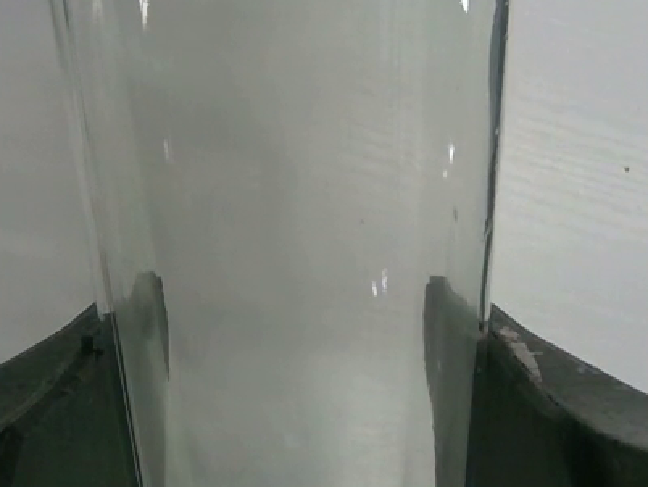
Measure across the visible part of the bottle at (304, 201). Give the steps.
True span ~ 14.0 cm
Edge pixels: (87, 201), (492, 201)
Span in the image = 492 - 87 = 405 px
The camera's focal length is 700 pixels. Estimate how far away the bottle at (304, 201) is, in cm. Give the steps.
Distance = focal length * true span / span in the image = 700 * 14.0 / 405 = 24.2 cm
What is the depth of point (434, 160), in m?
0.245
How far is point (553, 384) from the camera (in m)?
0.087
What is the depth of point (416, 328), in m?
0.239
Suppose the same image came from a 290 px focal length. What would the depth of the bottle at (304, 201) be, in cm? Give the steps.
Distance = focal length * true span / span in the image = 290 * 14.0 / 405 = 10.0 cm
